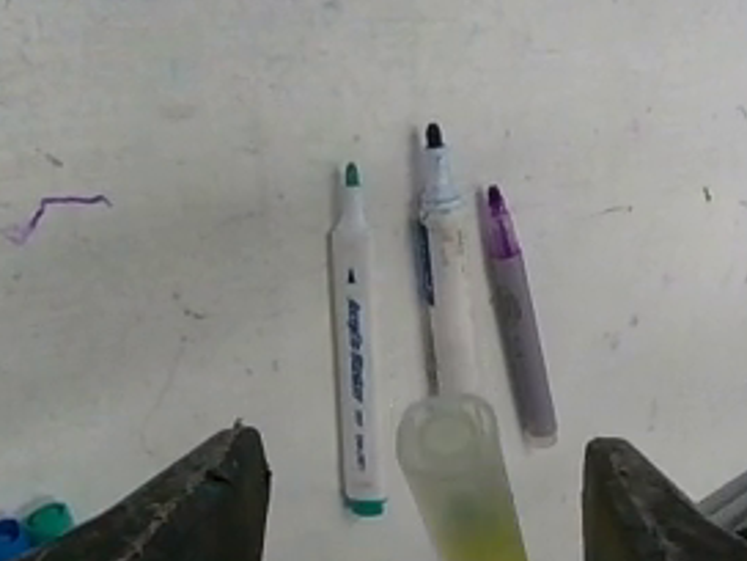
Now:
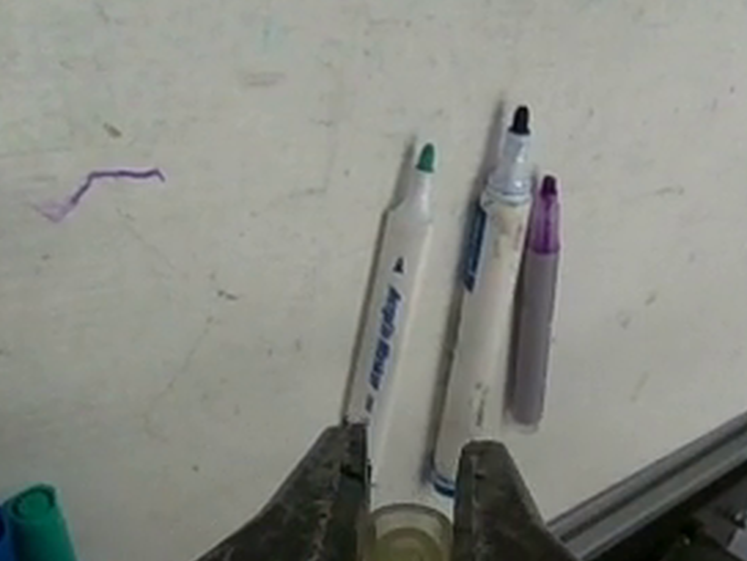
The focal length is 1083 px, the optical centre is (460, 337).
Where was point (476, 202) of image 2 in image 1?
[416, 220]
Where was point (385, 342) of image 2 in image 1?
[357, 353]
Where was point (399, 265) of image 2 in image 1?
[351, 276]
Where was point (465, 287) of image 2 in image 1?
[427, 301]
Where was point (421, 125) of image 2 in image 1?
[341, 150]
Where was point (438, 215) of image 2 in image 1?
[378, 230]
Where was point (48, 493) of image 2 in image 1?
[59, 508]
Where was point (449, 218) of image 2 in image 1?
[393, 237]
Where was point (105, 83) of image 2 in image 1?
[40, 119]
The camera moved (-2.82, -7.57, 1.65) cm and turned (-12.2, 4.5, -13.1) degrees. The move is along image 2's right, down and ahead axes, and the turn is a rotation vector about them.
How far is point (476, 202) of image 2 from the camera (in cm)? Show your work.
Same point in image 1: (416, 220)
Lens distortion: small
Without the rotation = (416, 220) rotated by (12.2, -4.5, 13.1) degrees = (383, -39)
Shift in y = -39 - 202 = -241 px
Pixels from centre = -39 - 337 = -376 px
Depth = (focal length * move down - pixels from centre * move ahead) / shift = (1083 * (-7.57) - (-376) * 1.65) / (-241) = (-8198.31 - (-620.4)) / (-241) = -7577.91 / (-241) = 31.4 cm
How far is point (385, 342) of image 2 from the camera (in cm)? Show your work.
Same point in image 1: (357, 353)
Lens distortion: small
Without the rotation = (357, 353) rotated by (12.2, -4.5, 13.1) degrees = (293, 86)
Shift in y = 86 - 342 = -256 px
Pixels from centre = 86 - 337 = -251 px
Depth = (focal length * move down - pixels from centre * move ahead) / shift = (1083 * (-7.57) - (-251) * 1.65) / (-256) = (-8198.31 - (-414.15)) / (-256) = -7784.16 / (-256) = 30.4 cm
